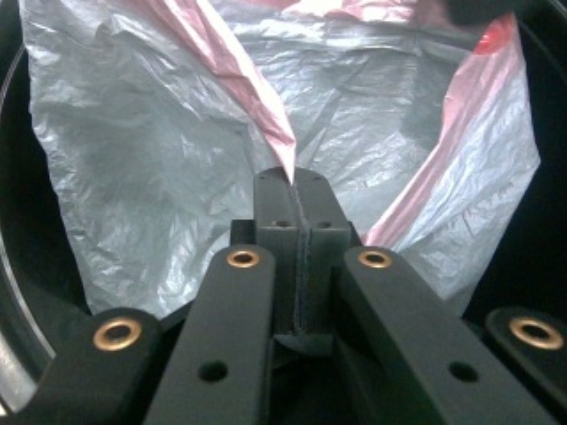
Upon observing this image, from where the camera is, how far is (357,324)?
0.078 metres

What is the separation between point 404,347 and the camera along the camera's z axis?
58 mm

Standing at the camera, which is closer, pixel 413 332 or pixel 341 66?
pixel 413 332

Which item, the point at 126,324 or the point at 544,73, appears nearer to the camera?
the point at 126,324

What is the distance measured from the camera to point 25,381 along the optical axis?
0.083 metres

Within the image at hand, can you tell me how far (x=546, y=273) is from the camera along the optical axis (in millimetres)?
171

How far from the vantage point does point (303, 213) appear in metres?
0.096

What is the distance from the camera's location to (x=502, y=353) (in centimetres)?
6.3

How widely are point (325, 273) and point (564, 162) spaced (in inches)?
5.79

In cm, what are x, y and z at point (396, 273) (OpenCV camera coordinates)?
(2.2, 1.2, 7.7)

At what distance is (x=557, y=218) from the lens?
174 millimetres

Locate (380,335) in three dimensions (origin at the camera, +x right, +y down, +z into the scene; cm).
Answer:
(1.6, 2.0, 6.4)

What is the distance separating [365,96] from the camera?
186 mm

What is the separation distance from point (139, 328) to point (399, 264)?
51 mm

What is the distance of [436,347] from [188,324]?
0.038 meters

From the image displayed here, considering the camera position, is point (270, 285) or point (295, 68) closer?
point (270, 285)
